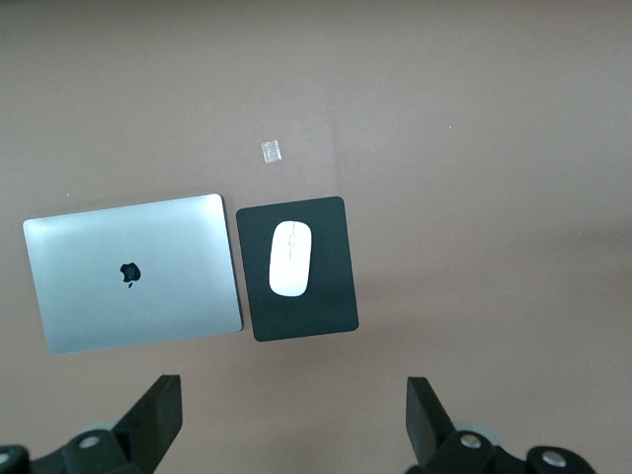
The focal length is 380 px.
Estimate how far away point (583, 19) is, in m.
0.54
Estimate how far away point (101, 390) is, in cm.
60.5
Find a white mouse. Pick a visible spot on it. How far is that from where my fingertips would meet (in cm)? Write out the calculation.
Where the fingertips would meet: at (295, 386), depth ≈ 16.4 cm
White mouse: at (290, 252), depth ≈ 56.7 cm
Forward = object depth − fingertip depth = 56.7 − 16.4 = 40.3 cm
Right of the fingertips ≈ -3.1 cm
Down from the fingertips ≈ -4.6 cm
Total distance = √(forward² + right² + down²) = √(40.3² + (-3.1)² + (-4.6)²) = 40.7 cm
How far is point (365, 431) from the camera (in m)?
0.61
